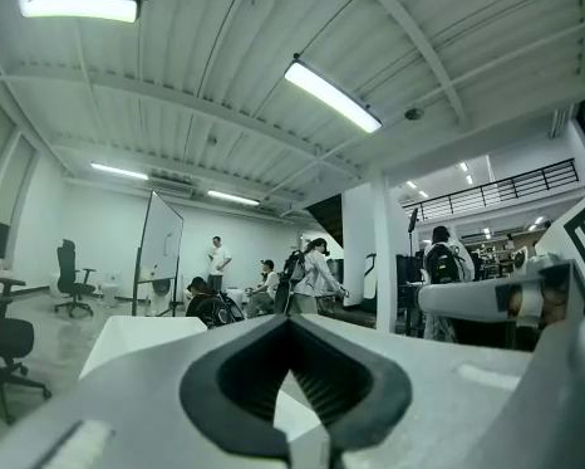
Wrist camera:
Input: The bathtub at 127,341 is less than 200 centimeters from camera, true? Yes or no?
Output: Yes
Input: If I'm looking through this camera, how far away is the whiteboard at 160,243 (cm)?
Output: Its depth is about 178.3 centimeters.
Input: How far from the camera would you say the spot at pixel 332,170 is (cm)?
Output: Close to 334.8 centimeters.
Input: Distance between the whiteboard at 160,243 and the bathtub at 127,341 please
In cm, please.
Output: Close to 108.5 centimeters.
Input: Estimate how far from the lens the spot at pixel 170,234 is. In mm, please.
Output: 2074 millimeters from the camera.
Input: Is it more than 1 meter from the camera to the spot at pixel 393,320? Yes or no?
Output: Yes
